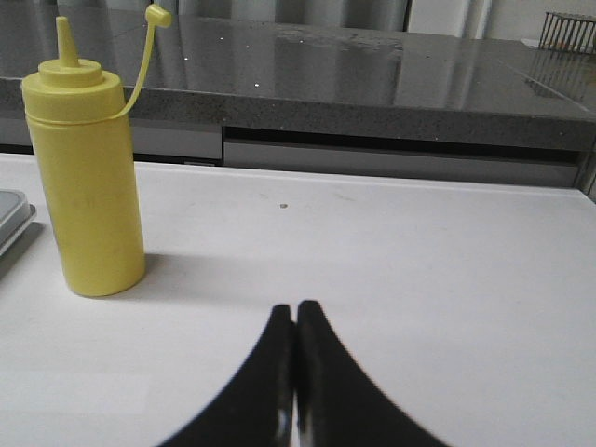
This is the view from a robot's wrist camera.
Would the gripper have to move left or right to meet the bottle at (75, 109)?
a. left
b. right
a
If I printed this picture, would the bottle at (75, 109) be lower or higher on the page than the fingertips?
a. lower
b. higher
b
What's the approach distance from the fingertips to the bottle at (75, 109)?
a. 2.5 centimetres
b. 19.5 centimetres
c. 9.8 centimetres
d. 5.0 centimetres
b
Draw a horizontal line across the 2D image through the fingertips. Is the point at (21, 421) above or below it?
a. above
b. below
b
